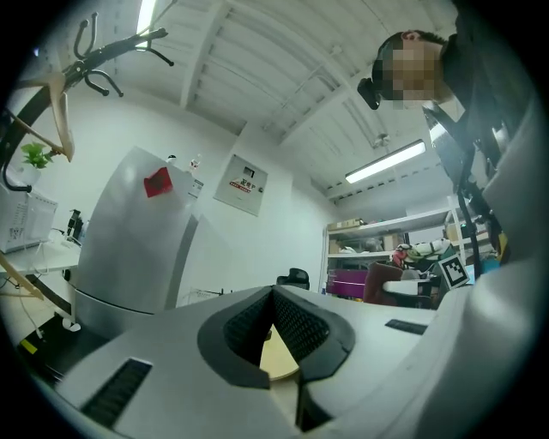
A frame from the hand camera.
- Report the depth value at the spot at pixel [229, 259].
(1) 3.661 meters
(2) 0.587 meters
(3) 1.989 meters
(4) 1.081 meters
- 4
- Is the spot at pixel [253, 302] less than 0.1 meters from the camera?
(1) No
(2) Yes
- 2
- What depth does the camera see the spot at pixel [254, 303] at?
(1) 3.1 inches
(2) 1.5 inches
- 1
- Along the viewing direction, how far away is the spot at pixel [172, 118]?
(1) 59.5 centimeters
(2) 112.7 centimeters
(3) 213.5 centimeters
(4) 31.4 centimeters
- 2
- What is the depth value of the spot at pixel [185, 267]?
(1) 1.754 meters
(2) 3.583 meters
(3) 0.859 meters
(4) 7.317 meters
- 3
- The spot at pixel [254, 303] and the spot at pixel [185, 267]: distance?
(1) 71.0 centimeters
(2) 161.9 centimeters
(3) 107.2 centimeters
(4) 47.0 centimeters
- 3
